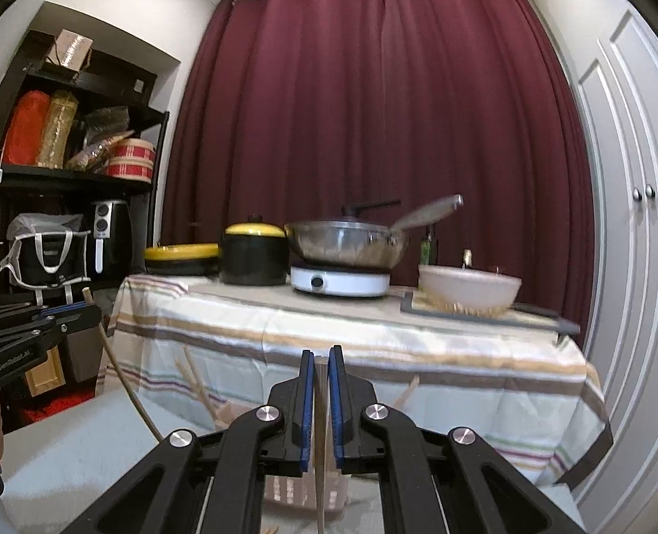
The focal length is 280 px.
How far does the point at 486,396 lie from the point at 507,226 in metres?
0.679

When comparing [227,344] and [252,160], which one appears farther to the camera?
[252,160]

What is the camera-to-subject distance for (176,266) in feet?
2.530

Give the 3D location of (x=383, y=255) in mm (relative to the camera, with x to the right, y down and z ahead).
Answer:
(121, -26, 615)

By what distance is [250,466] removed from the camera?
0.051 meters

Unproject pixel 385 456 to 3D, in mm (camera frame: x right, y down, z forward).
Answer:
(15, 49, 59)

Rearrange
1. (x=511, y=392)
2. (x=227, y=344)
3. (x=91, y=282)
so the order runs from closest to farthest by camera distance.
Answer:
1. (x=511, y=392)
2. (x=227, y=344)
3. (x=91, y=282)

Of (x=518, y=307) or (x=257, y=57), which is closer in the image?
(x=518, y=307)

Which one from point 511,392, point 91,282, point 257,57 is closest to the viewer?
point 511,392

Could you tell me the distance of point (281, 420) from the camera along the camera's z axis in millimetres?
71

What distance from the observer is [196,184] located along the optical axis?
116.3cm

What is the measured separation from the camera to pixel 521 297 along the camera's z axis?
820 mm

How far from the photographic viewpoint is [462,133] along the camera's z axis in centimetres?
86.3

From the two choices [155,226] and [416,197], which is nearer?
[416,197]

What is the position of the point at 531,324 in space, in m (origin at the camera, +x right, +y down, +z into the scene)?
(0.413, 0.108, 0.453)

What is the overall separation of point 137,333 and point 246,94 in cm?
110.2

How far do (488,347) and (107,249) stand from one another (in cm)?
119.7

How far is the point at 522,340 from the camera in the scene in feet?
1.371

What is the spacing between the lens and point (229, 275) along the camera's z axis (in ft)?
2.506

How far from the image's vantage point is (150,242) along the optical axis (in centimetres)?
103.0

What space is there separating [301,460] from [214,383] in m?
0.608

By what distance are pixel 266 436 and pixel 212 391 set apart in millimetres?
618

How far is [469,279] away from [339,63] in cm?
104.7
